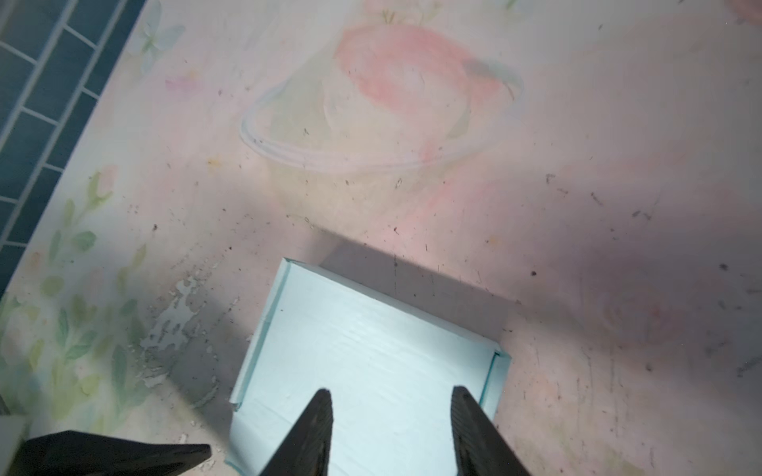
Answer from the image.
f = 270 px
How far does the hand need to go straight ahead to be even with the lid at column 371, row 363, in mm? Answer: 55 mm
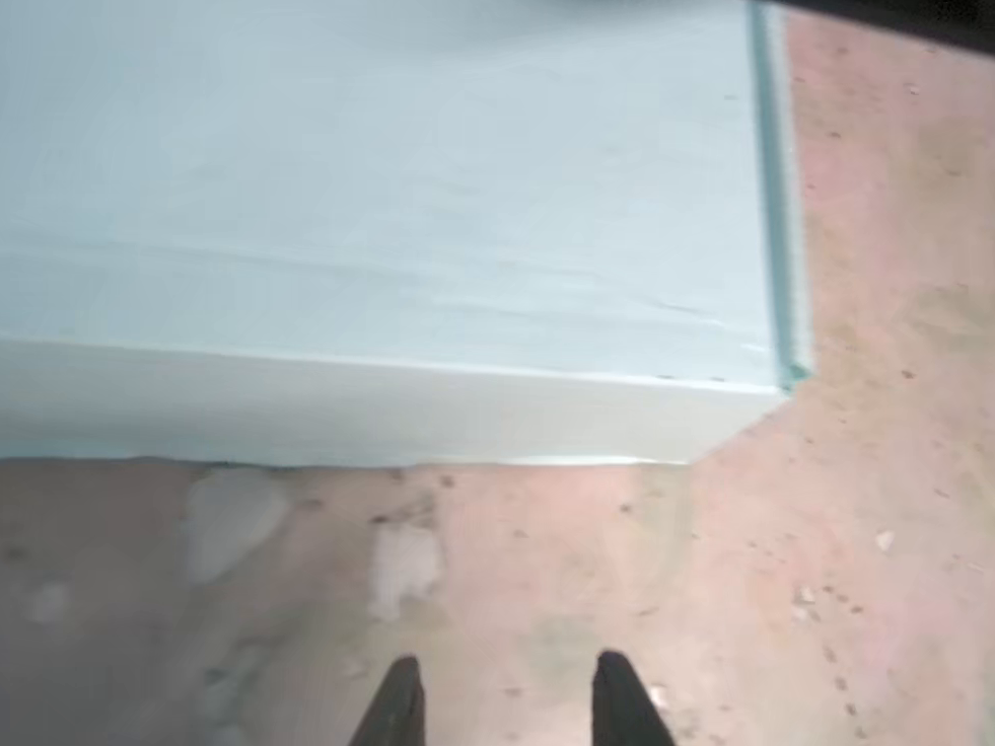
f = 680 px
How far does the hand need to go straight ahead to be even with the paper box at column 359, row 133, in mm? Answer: 53 mm
